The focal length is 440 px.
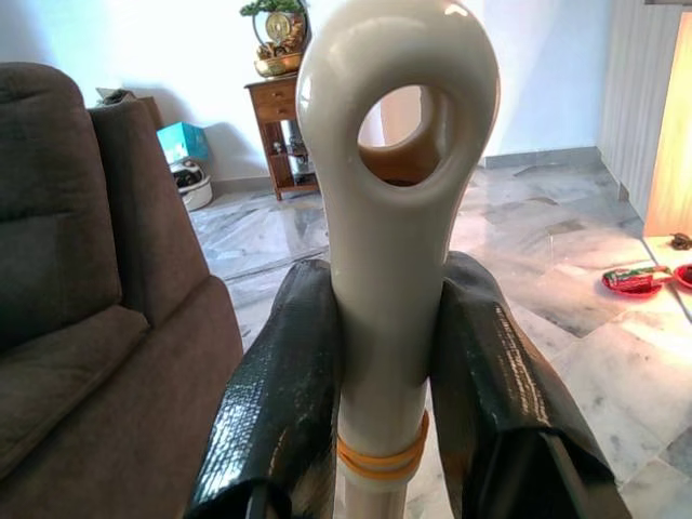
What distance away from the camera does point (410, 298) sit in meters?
0.076

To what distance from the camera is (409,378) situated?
0.089 metres

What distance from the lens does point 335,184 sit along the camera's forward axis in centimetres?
6.6

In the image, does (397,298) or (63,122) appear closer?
(397,298)

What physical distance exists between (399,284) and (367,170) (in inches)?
0.81

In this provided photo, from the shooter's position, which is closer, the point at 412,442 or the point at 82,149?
the point at 412,442

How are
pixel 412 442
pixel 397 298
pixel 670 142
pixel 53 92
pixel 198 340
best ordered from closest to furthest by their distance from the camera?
pixel 397 298 < pixel 412 442 < pixel 53 92 < pixel 198 340 < pixel 670 142

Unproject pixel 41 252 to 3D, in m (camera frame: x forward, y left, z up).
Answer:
(0.712, 0.500, 0.013)

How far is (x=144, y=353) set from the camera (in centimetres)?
76.0

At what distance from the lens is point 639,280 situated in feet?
4.321

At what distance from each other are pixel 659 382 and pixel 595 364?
0.135 m

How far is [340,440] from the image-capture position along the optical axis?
0.101 meters

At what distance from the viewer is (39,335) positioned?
728 millimetres

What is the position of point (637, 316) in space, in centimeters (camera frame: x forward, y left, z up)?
(124.6, -82.0, -15.9)

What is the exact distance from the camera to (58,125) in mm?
691

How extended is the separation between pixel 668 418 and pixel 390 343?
3.788 feet

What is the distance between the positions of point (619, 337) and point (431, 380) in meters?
1.320

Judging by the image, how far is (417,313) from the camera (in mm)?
79

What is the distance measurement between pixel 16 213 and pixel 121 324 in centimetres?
24.2

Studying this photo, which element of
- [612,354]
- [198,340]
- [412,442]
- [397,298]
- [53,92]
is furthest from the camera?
[612,354]

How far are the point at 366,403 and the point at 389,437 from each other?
15mm

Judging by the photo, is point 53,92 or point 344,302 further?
point 53,92

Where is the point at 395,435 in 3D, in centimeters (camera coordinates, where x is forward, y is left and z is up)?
(10.0, -1.0, -4.0)
